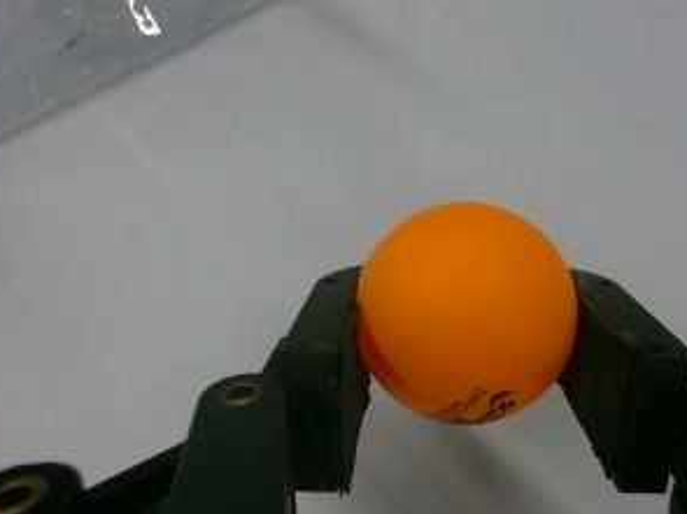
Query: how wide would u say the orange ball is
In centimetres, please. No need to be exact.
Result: 3 cm
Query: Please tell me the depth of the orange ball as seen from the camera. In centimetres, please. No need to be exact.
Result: 7 cm
